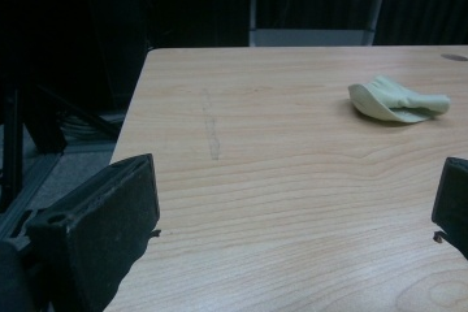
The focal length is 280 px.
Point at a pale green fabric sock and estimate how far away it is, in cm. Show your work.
Location: (382, 99)
Opposite edges: (349, 87), (437, 115)
Size in the image = sqrt((437 - 349)**2 + (115 - 87)**2) = 92 px
Real size ~ 10.4 cm
Depth = focal length * real size / size in the image = 280 * 10.4 / 92 = 31.7 cm
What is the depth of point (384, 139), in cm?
26.6
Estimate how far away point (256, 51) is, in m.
0.52
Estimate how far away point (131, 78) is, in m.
1.52
